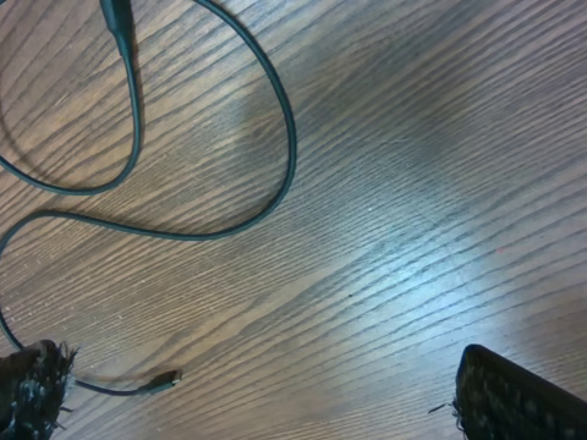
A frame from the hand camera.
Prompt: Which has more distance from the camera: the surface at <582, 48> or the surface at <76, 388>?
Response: The surface at <76, 388>.

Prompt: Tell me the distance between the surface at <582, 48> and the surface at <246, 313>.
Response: 226 millimetres.

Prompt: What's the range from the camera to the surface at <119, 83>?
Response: 206 millimetres.

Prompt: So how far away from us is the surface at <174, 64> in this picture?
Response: 198 millimetres.

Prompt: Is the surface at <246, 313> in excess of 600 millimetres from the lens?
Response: No.

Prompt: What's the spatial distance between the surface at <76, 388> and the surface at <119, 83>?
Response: 269 millimetres.

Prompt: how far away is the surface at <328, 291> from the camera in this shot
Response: 250 millimetres.

